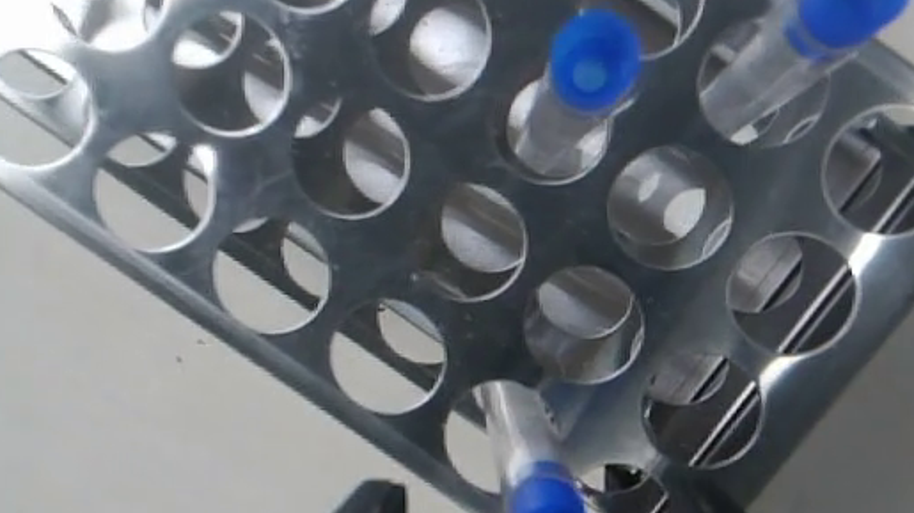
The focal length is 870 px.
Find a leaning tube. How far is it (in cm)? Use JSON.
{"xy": [531, 455], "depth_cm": 13.7}
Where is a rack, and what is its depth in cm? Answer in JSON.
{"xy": [192, 260], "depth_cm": 16.0}
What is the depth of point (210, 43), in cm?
16.3
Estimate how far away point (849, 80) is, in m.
0.145
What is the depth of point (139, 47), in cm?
15.6
